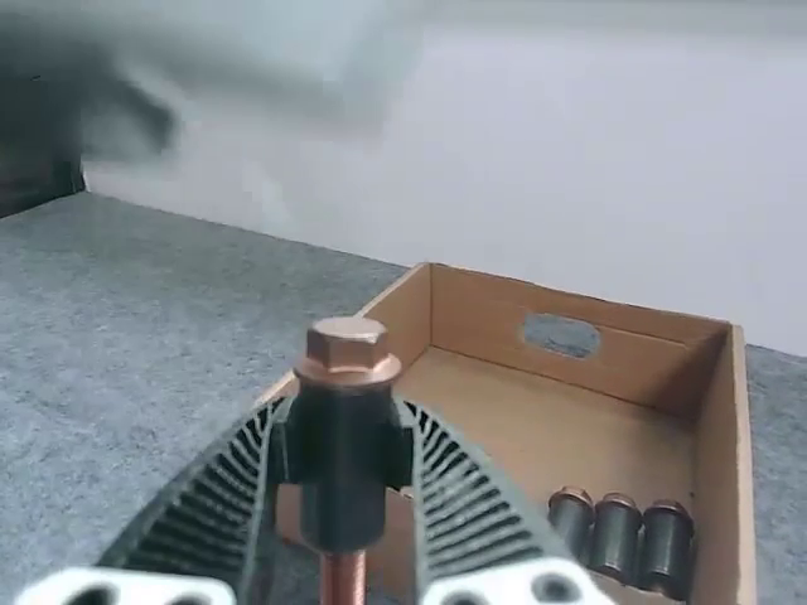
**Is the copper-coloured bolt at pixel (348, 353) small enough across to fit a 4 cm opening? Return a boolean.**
True

